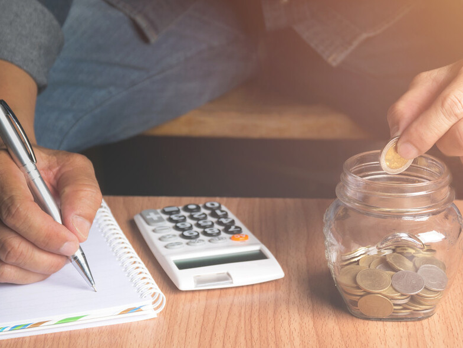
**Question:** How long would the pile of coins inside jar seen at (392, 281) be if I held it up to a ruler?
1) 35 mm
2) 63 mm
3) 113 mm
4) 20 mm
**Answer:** 2)

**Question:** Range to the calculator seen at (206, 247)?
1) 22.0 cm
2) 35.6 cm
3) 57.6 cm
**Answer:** 3)

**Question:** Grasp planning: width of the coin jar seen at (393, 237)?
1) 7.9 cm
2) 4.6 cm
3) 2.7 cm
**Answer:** 1)

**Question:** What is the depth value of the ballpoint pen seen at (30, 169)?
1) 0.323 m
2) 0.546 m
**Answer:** 2)

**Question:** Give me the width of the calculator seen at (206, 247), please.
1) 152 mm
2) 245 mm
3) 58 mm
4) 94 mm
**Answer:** 3)

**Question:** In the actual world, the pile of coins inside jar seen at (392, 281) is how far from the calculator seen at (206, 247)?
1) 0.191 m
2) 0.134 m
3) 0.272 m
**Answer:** 2)

